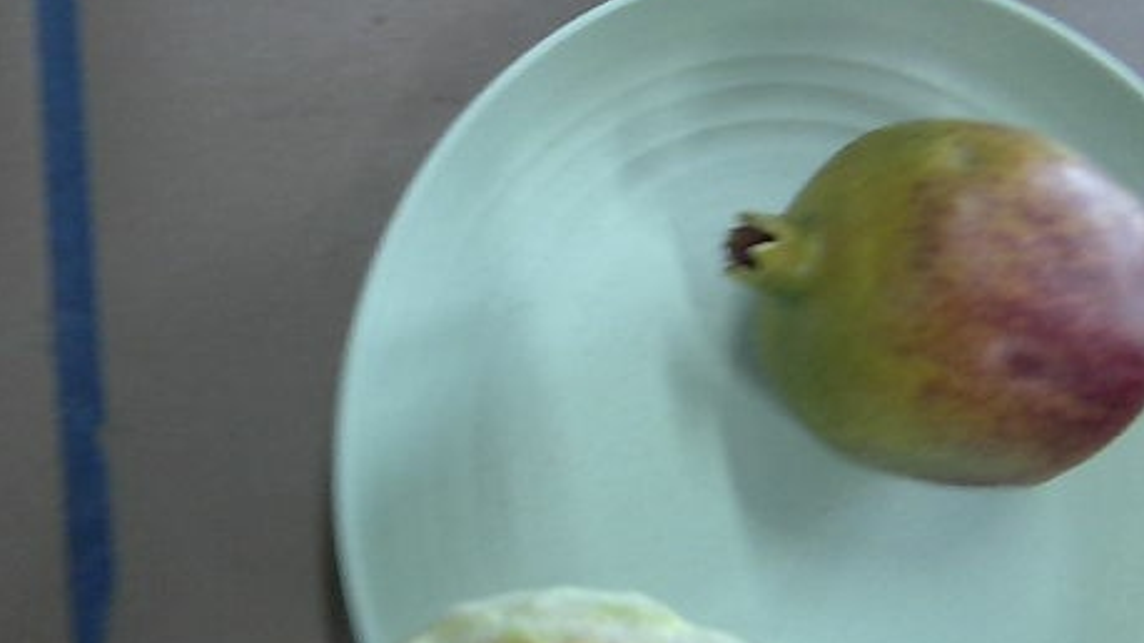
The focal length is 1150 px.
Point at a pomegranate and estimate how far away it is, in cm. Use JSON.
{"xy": [970, 302], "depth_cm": 20.9}
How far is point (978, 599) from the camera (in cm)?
26.8
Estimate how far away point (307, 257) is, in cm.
26.8
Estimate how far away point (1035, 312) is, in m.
0.210
